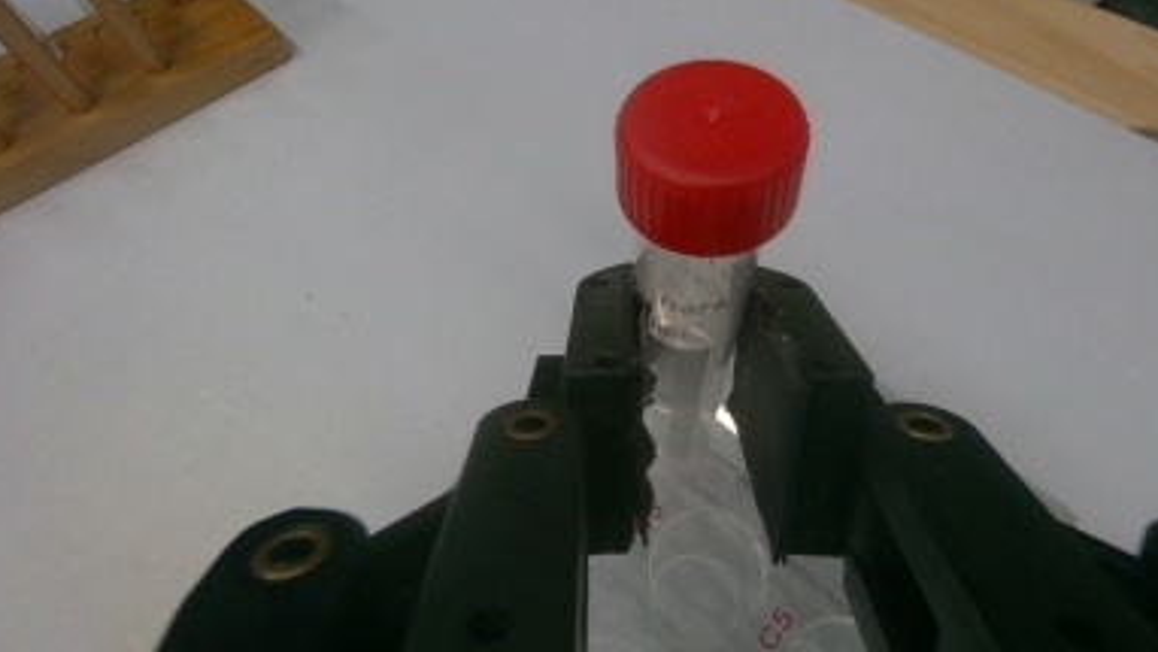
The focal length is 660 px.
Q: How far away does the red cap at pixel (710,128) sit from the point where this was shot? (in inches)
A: about 2.2 in
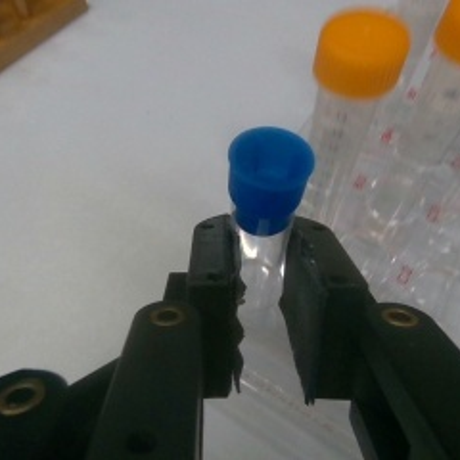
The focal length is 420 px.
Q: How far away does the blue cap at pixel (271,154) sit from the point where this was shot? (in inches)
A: about 2.6 in
